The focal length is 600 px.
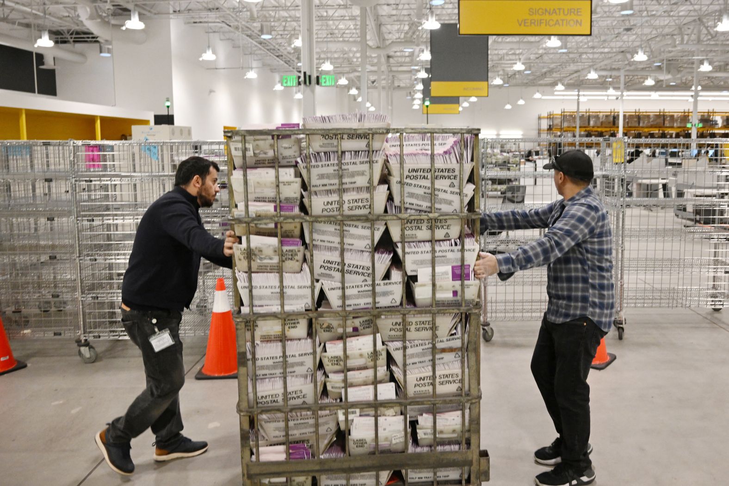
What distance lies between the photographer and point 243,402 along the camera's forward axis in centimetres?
250

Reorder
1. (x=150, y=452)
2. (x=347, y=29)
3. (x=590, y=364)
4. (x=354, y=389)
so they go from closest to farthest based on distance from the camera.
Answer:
(x=354, y=389) → (x=590, y=364) → (x=150, y=452) → (x=347, y=29)

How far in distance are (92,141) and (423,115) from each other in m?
38.5

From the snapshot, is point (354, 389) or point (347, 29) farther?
point (347, 29)

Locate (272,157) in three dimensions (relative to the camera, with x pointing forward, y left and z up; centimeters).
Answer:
(251, 38, 36)

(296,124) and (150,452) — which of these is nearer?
(296,124)

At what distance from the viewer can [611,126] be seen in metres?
35.9

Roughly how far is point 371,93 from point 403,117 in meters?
2.94

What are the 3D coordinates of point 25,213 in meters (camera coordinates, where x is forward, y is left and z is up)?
(5.91, 3.31, 0.29)

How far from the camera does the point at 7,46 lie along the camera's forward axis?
71.2ft

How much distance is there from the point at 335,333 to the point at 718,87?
45393 mm

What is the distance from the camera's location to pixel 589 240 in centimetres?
327

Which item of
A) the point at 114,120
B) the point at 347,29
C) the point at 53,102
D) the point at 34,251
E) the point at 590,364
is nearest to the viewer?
the point at 590,364

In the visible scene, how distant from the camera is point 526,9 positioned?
7234 millimetres

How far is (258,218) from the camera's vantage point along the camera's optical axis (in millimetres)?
2434

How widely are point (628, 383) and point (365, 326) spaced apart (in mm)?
3393

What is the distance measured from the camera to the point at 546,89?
41906 millimetres

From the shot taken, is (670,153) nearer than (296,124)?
No

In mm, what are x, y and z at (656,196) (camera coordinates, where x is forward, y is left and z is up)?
(17453, -8425, 1350)

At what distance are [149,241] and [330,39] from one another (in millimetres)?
25588

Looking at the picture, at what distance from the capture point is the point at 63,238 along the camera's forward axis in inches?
241

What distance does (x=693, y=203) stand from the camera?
6195mm

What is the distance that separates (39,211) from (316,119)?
4456 millimetres
